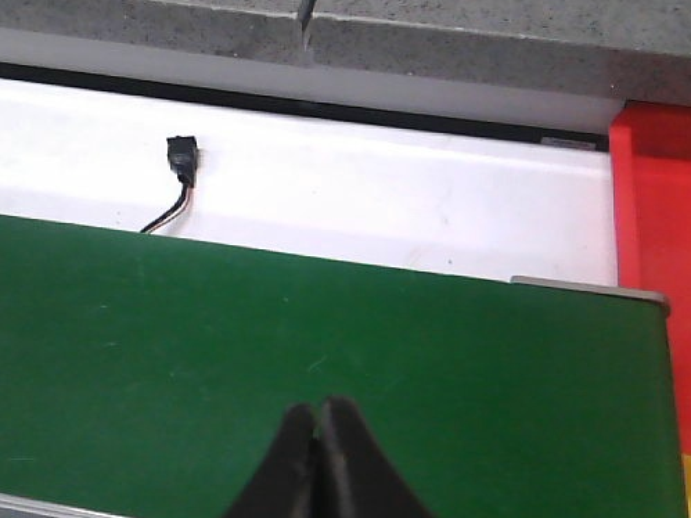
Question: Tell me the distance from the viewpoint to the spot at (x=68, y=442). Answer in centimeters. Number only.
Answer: 30.7

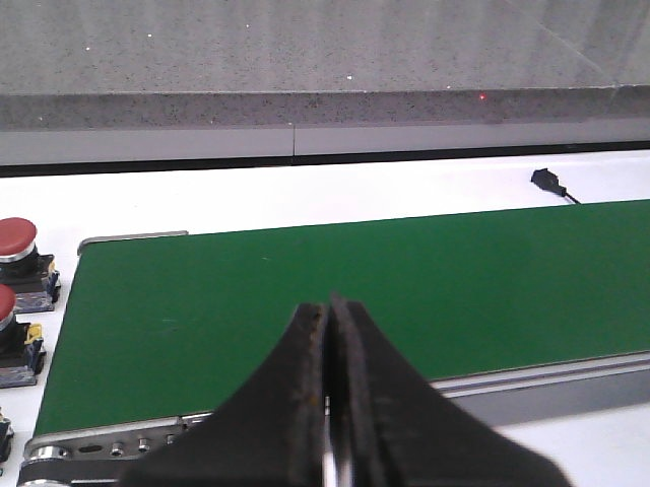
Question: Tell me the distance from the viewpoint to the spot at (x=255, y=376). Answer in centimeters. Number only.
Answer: 8.1

